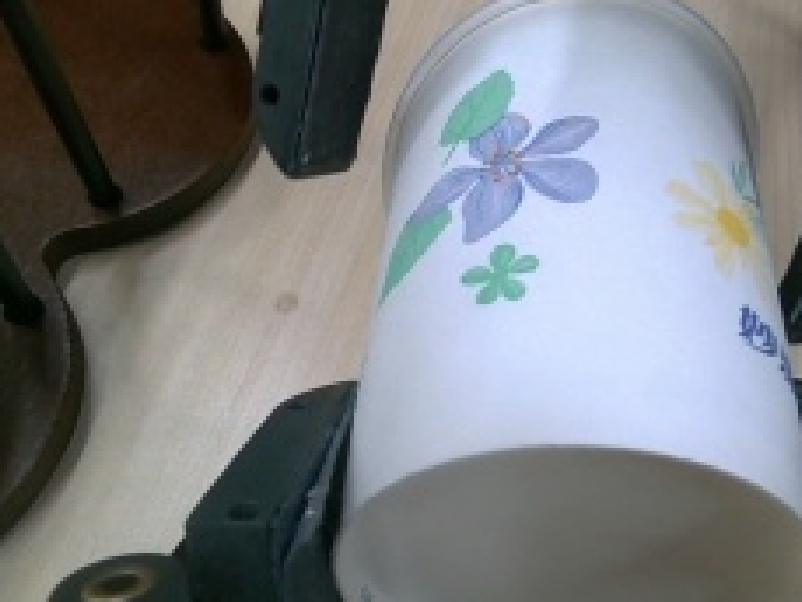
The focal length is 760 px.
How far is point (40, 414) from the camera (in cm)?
16.6
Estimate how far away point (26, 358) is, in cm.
17.1
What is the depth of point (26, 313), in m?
0.173
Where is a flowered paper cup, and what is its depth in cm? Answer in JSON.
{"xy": [576, 554], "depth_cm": 7.1}
